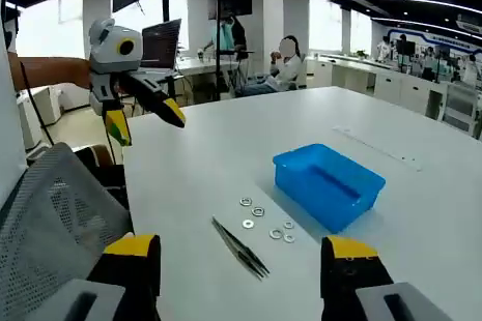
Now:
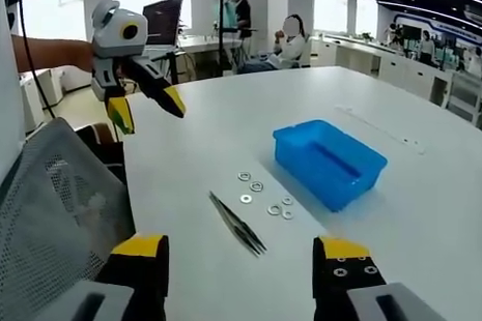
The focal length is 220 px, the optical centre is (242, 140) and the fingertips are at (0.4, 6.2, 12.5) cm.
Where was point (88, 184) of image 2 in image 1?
[88, 207]
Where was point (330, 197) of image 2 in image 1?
[330, 219]
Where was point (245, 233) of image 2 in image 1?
[248, 257]
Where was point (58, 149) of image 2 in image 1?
[59, 173]
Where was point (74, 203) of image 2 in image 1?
[73, 223]
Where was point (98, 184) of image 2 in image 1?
[99, 207]
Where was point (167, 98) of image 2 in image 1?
[167, 110]
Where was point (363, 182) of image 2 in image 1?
[362, 203]
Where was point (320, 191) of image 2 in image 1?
[321, 214]
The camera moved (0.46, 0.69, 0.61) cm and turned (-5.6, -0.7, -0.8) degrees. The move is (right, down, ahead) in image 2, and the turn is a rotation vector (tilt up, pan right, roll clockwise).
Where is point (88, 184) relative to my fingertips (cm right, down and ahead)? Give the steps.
Match in image 1: (88, 207)
Lens distortion: too large to triangulate
Estimated depth ≈ 24.4 cm
Right of the camera ≈ -21.2 cm
Down from the camera ≈ 6.2 cm
Offset = (right, down, depth) - fingertips = (-21.2, 6.2, 24.4) - (0.4, 6.2, 12.5) = (-21.6, 0.0, 11.9) cm
Between the fingers? no
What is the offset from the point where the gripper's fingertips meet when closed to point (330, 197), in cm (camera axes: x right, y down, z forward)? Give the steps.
Match in image 1: (330, 219)
Lens distortion: too large to triangulate
Estimated depth ≈ 27.4 cm
Right of the camera ≈ 11.9 cm
Down from the camera ≈ 7.8 cm
Offset = (right, down, depth) - fingertips = (11.9, 7.8, 27.4) - (0.4, 6.2, 12.5) = (11.5, 1.6, 14.9) cm
Between the fingers? no
